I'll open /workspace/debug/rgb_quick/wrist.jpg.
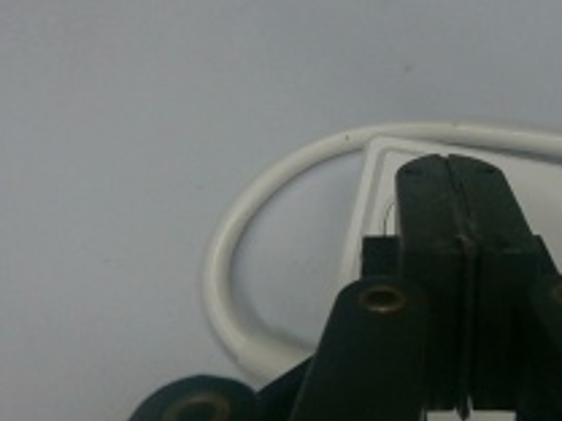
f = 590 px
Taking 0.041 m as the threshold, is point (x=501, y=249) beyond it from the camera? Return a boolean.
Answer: true
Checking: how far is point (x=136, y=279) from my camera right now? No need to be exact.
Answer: 0.19 m
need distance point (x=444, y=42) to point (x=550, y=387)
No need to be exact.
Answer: 0.15 m
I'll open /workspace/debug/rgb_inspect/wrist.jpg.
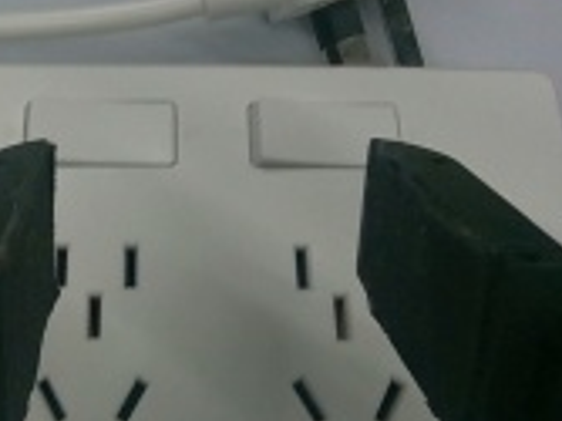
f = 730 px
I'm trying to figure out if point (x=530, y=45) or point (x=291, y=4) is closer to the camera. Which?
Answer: point (x=291, y=4)
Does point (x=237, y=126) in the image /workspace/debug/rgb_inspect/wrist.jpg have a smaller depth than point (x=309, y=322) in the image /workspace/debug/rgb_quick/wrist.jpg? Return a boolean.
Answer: true
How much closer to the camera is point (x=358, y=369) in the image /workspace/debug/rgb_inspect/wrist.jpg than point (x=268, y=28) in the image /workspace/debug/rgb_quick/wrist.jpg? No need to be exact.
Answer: 0.07 m
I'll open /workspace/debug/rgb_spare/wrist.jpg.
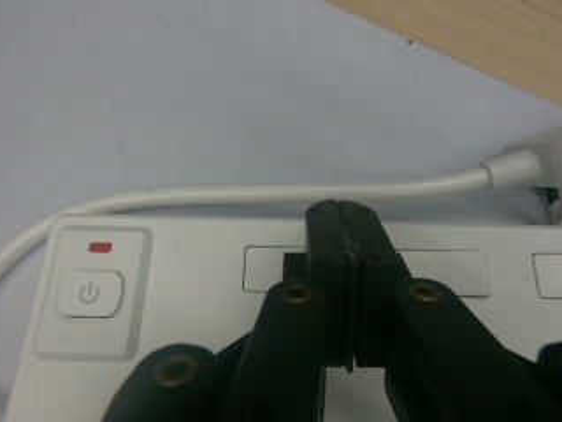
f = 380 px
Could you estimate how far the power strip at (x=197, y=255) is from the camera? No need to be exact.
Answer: 0.12 m
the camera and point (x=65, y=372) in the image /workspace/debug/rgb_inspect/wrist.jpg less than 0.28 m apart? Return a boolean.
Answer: true
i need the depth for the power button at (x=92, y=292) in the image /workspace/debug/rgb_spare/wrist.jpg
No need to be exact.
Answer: 0.11 m
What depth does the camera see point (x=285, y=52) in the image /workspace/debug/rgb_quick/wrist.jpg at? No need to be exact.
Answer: 0.20 m
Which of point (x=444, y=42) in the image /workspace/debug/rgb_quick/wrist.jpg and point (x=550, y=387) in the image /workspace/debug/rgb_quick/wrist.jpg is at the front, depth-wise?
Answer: point (x=550, y=387) in the image /workspace/debug/rgb_quick/wrist.jpg
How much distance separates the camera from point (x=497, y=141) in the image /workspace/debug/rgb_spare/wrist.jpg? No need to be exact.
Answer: 0.15 m
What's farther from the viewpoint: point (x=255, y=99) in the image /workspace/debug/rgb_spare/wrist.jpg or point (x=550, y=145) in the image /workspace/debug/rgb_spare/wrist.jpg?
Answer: point (x=255, y=99) in the image /workspace/debug/rgb_spare/wrist.jpg
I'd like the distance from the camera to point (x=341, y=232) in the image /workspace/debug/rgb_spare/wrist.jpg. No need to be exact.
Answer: 0.09 m
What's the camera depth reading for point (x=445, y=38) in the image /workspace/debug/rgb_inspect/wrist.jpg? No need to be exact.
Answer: 0.19 m
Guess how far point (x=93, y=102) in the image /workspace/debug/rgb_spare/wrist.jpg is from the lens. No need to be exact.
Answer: 0.17 m
